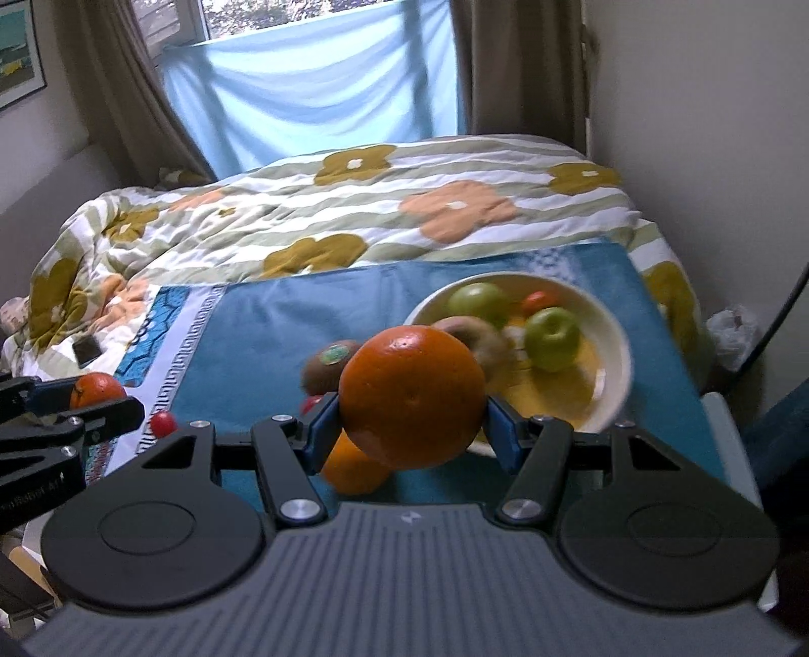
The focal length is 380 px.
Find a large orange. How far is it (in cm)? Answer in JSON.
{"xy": [414, 386], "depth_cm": 11.8}
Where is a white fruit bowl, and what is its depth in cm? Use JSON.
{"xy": [599, 325], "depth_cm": 32.2}
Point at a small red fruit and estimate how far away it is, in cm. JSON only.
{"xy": [158, 423], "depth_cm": 29.9}
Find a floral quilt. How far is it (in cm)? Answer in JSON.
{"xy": [450, 197], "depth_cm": 95.4}
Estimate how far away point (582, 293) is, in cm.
34.1
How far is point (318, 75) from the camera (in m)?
1.341
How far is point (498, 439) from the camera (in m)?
0.112
